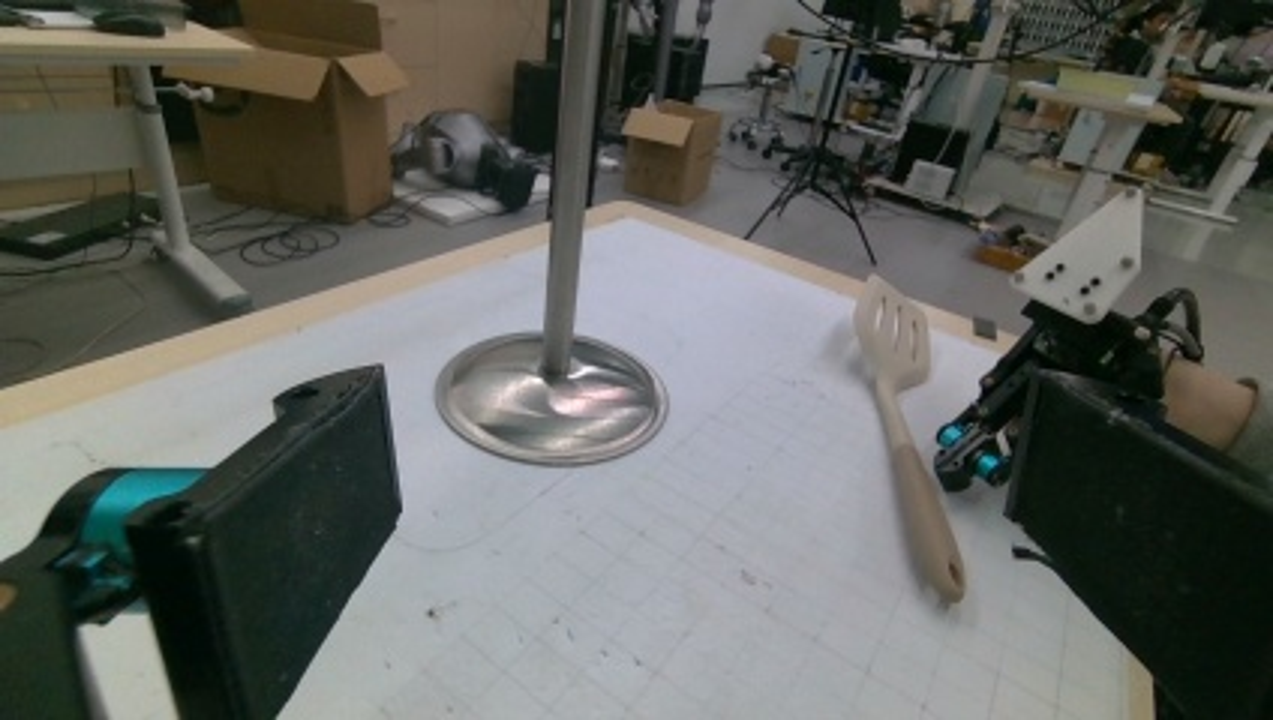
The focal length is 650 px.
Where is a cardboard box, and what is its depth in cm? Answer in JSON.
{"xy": [674, 133], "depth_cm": 274.0}
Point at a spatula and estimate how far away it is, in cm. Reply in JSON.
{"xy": [890, 322], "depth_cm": 54.4}
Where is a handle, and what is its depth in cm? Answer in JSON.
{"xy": [935, 547], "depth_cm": 33.8}
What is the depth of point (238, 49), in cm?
136.3
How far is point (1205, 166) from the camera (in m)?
3.766
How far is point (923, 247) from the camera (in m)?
2.910
